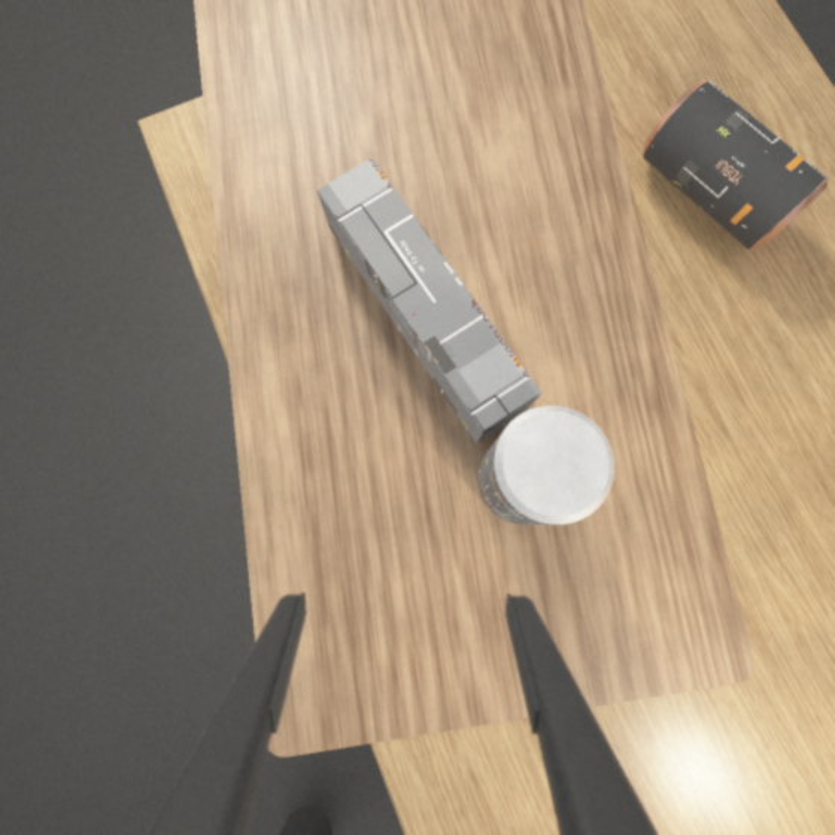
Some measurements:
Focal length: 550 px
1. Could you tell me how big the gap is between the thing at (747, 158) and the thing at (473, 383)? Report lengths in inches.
7.5
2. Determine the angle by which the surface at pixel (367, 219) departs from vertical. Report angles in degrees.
90
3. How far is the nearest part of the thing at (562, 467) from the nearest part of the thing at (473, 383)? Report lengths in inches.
0.3
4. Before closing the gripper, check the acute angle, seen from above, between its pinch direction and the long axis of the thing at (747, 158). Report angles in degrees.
47
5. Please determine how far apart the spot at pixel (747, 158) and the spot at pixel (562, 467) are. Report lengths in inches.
11.2
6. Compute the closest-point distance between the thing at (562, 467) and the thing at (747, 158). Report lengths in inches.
8.6
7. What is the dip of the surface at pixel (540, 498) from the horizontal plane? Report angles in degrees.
0
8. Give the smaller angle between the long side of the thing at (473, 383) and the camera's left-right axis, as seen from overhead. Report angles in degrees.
57
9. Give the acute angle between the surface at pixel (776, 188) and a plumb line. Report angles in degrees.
62
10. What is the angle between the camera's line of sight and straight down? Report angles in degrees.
11
